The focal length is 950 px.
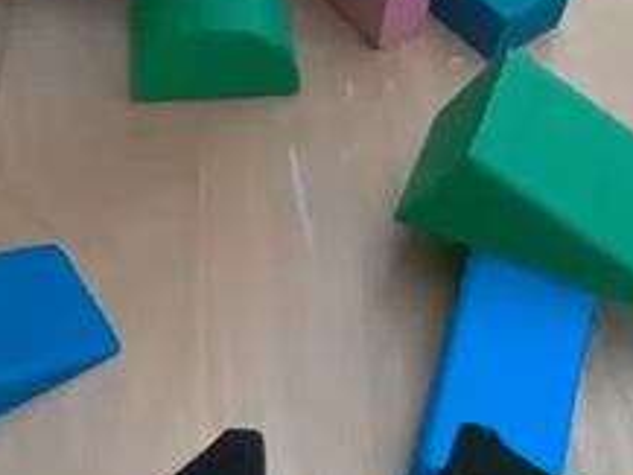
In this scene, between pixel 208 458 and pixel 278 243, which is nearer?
pixel 208 458

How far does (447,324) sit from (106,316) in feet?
0.218

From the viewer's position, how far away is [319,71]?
0.226 meters

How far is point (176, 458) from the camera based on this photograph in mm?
169

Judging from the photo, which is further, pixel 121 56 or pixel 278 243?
pixel 121 56

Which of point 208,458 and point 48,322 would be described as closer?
point 208,458

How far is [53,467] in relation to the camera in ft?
0.546

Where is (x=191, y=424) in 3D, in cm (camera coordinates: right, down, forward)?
(-2.4, 3.5, 17.3)

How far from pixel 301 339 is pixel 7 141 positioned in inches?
3.19

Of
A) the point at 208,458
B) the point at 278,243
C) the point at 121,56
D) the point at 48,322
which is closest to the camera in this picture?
the point at 208,458

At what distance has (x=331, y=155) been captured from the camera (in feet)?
0.695

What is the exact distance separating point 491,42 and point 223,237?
0.268 ft

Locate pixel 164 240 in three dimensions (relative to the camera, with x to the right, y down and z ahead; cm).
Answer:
(-3.2, 0.1, 19.6)

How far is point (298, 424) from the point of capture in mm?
175

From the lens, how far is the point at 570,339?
0.173 metres

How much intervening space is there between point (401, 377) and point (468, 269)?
2.4cm

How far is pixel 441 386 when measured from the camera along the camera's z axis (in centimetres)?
16.7

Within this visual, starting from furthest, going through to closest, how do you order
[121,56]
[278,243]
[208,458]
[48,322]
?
[121,56], [278,243], [48,322], [208,458]

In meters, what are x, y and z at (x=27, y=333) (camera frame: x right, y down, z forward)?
(-0.054, 0.018, 0.173)

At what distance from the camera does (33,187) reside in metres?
0.201

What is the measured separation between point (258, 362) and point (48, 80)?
88mm

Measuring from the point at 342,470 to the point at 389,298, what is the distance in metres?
0.038

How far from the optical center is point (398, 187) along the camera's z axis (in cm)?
20.8
